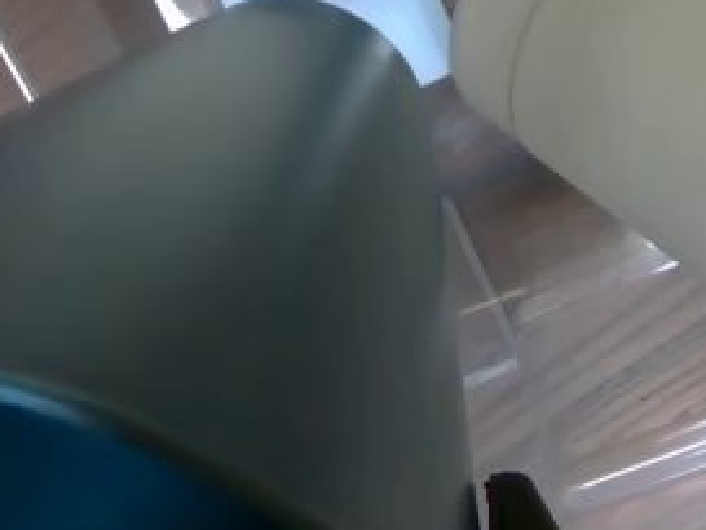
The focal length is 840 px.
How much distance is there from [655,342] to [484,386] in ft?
0.233

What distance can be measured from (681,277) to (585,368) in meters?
0.053

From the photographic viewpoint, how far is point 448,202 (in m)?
0.317

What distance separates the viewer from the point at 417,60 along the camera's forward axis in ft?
0.988

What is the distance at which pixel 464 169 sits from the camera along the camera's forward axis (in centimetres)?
31.3

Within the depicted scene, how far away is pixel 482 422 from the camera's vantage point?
349 millimetres

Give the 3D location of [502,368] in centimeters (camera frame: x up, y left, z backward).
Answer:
(-4.2, -6.1, -33.8)

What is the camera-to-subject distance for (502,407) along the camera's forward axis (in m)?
0.345

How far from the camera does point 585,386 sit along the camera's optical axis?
33.6 cm

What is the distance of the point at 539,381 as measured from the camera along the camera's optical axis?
1.109 ft

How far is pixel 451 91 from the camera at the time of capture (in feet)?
0.998

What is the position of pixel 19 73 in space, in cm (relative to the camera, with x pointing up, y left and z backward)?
(7.2, 12.3, -33.2)

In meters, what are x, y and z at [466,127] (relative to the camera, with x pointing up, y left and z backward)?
(0.051, -0.043, -0.308)

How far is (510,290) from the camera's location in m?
0.326
